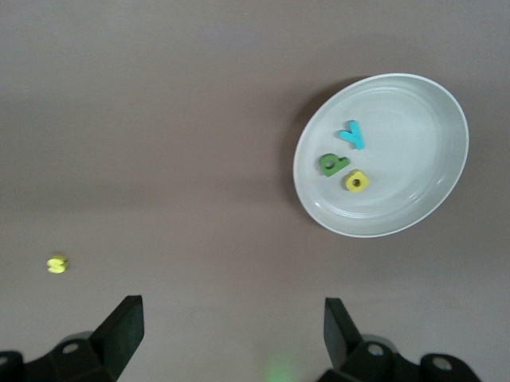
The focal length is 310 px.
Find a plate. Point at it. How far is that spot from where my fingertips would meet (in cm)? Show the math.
Where the fingertips would meet: at (236, 304), depth ≈ 16.4 cm
Plate: at (409, 118), depth ≈ 34.8 cm
Forward = object depth - fingertip depth = 34.8 - 16.4 = 18.4 cm
Right of the fingertips ≈ 18.4 cm
Down from the fingertips ≈ -14.3 cm
Total distance = √(forward² + right² + down²) = √(18.4² + 18.4² + (-14.3)²) = 29.7 cm
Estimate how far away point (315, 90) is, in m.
0.336
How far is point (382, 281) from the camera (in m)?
0.460
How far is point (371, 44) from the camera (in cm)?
31.8
